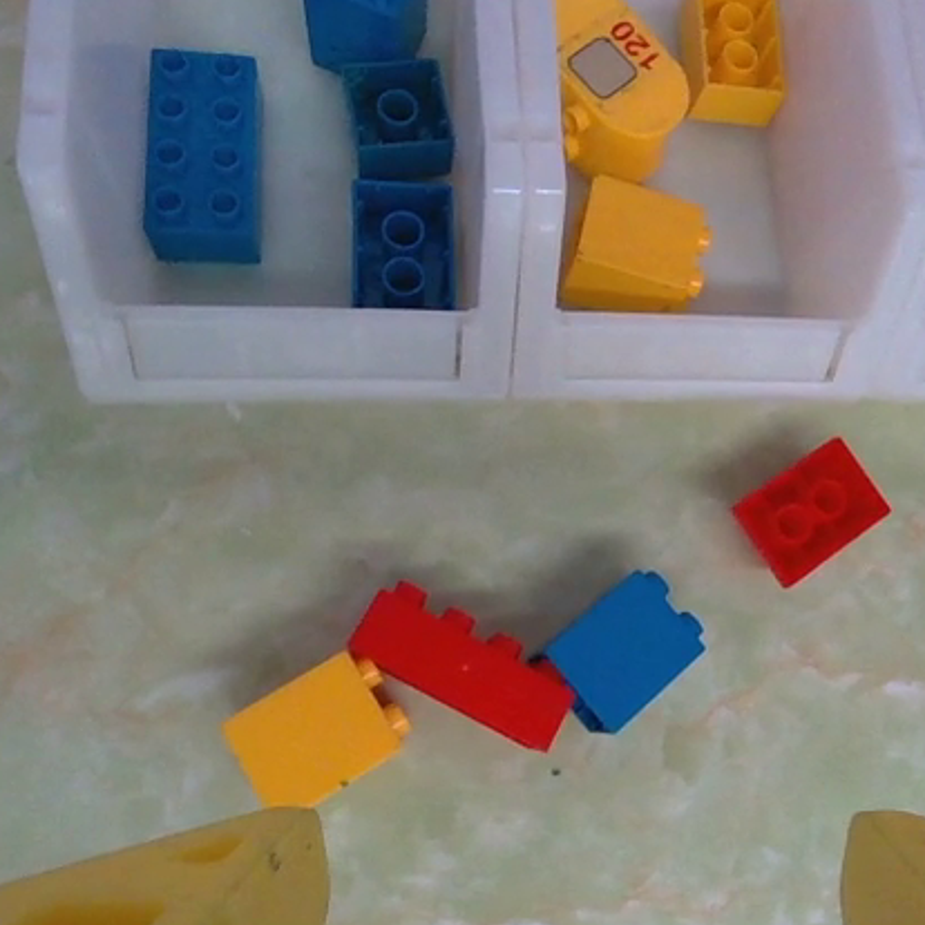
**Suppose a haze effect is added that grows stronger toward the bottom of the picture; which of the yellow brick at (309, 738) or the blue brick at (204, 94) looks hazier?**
the yellow brick

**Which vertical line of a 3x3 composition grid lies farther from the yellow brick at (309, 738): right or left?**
right

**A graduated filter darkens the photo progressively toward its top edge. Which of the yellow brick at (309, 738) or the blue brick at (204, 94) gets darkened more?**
the blue brick

